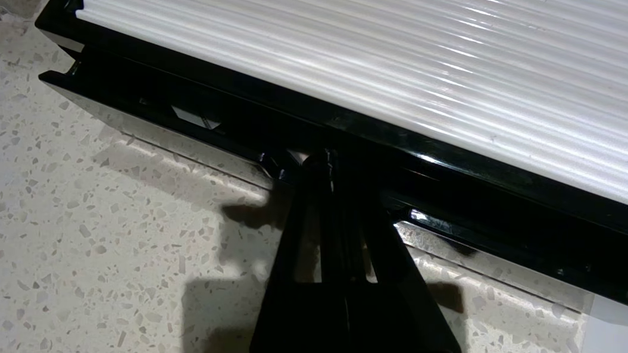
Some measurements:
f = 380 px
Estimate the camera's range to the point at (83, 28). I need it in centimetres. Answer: 11.9 centimetres
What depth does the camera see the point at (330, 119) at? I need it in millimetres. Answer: 107 millimetres
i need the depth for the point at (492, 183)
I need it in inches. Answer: 3.9 inches
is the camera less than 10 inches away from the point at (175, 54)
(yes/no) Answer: yes
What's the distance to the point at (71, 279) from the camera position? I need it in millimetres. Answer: 165 millimetres
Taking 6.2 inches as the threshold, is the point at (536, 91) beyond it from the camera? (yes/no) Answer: no
